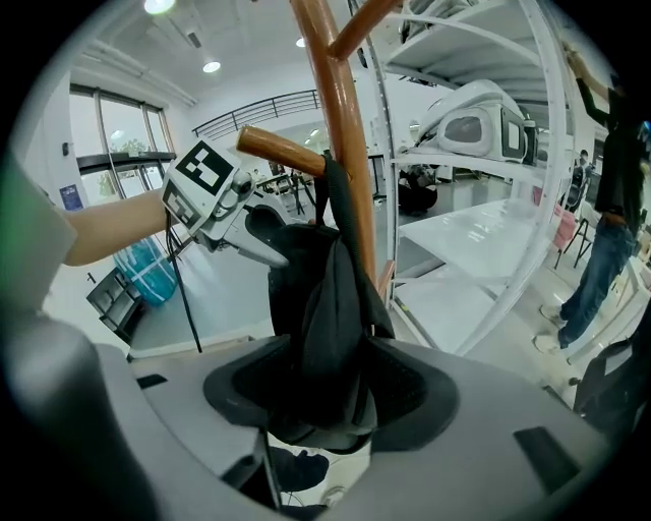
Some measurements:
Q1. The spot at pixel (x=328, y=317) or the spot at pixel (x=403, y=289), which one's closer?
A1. spot at pixel (x=328, y=317)

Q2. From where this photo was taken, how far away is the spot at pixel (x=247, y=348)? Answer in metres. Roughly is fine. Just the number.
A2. 0.07

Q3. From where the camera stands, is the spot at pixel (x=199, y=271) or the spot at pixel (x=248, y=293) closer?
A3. spot at pixel (x=248, y=293)

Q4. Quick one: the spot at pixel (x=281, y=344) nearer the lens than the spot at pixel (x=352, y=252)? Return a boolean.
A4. true

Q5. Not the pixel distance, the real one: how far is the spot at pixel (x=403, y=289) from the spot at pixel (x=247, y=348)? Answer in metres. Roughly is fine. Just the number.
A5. 1.16

